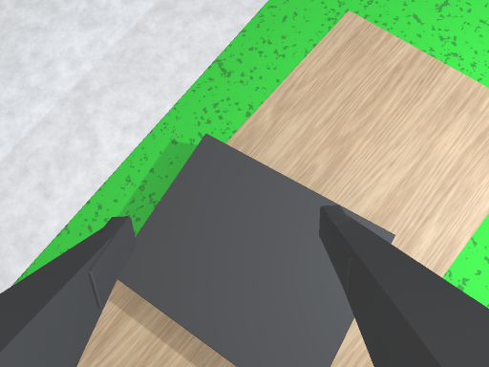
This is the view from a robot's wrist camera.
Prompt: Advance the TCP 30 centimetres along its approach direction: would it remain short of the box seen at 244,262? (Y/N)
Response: N.

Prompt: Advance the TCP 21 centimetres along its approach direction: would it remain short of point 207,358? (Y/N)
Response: N.

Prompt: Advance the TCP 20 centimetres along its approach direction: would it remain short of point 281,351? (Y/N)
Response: N.

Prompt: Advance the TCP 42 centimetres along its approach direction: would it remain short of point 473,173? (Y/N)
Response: N.

